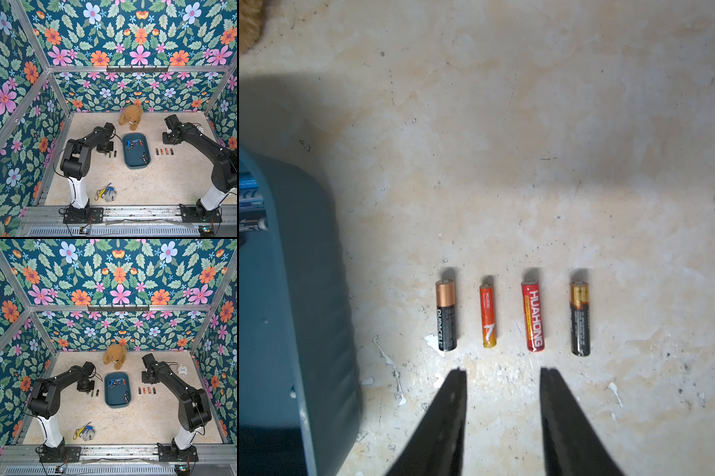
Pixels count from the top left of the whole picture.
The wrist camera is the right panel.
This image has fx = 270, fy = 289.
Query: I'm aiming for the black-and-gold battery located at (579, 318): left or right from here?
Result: From what I can see, right.
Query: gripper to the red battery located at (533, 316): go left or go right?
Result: I'd say right.
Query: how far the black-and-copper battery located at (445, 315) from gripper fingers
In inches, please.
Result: The gap is 4.3in.
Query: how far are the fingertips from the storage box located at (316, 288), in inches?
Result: Approximately 5.7in.
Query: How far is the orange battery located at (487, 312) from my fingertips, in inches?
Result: roughly 4.1in
